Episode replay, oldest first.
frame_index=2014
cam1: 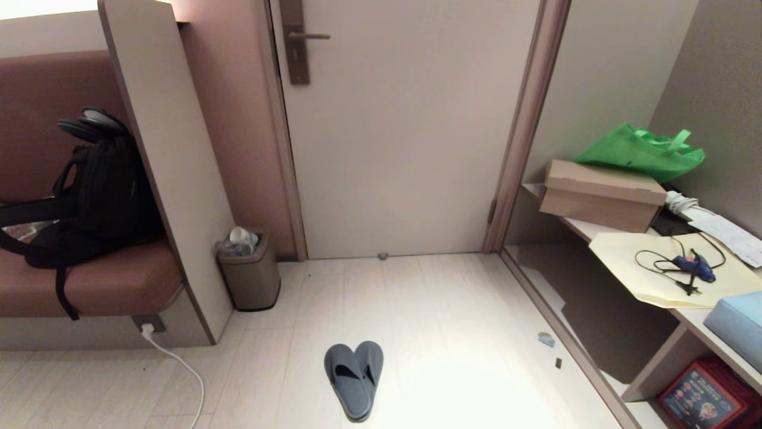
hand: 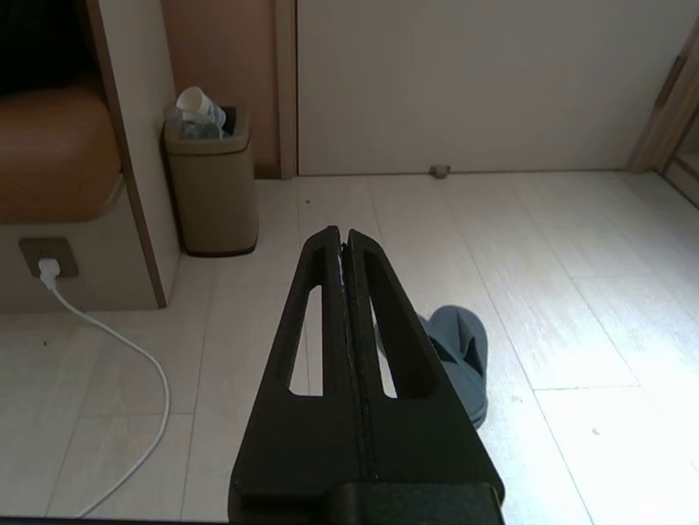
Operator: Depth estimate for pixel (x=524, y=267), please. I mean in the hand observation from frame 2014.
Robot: 1166 millimeters
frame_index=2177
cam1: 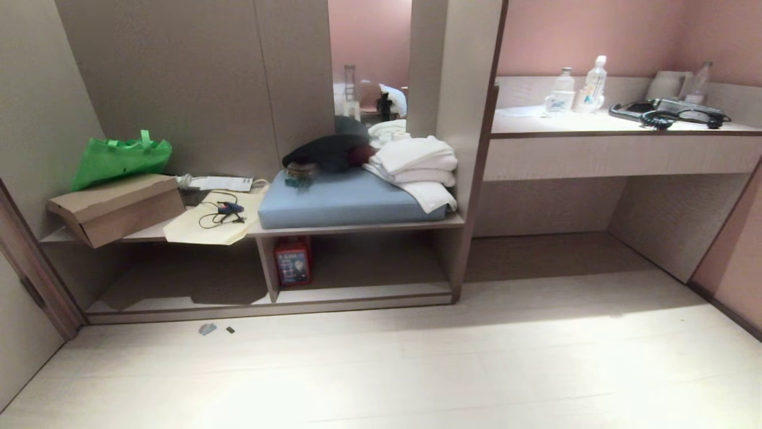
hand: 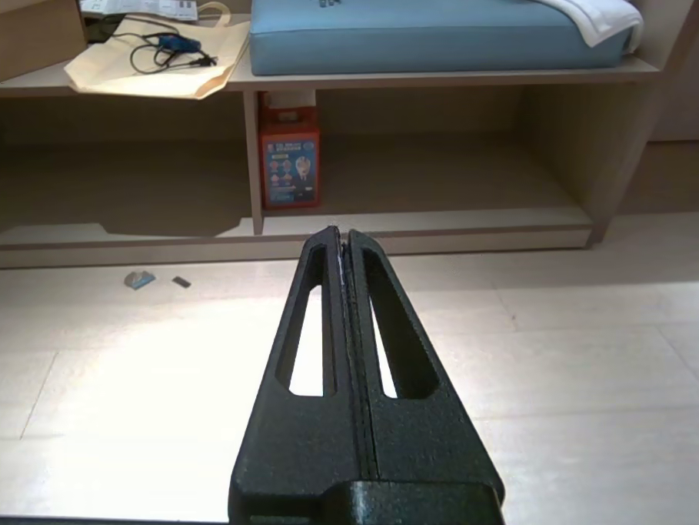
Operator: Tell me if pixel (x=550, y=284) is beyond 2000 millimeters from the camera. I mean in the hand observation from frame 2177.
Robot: Nope
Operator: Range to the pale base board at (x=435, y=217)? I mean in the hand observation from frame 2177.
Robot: 1195 millimeters
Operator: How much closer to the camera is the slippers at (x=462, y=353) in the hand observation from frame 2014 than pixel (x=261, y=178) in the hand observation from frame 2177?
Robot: 198 millimeters
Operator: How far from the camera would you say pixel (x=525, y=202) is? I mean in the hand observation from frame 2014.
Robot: 1355 millimeters
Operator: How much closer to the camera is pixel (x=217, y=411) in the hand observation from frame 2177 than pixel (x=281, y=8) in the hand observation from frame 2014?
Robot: 234 millimeters
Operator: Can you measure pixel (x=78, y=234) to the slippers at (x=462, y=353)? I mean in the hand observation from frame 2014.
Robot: 722 millimeters
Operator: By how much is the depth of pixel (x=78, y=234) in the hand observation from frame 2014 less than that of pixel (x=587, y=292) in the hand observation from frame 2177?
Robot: 279 millimeters
